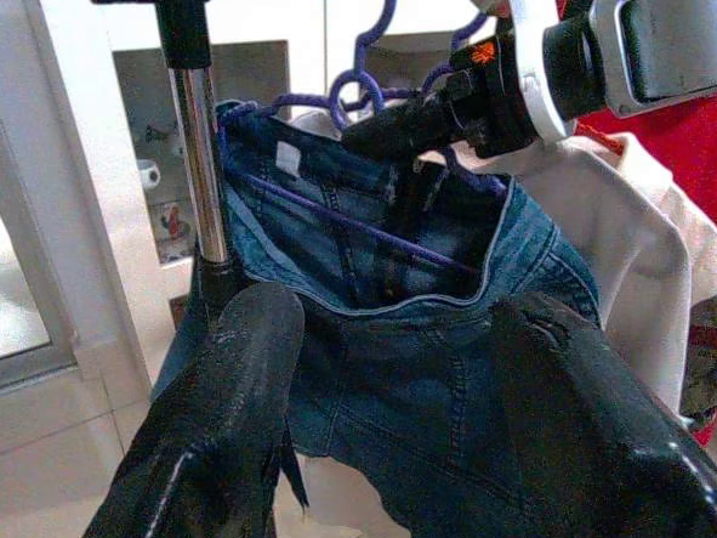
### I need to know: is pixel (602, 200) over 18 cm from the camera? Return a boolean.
true

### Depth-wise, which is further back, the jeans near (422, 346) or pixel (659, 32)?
the jeans near (422, 346)

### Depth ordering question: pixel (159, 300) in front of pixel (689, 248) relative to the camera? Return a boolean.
false

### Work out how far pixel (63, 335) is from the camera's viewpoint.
111.3 cm

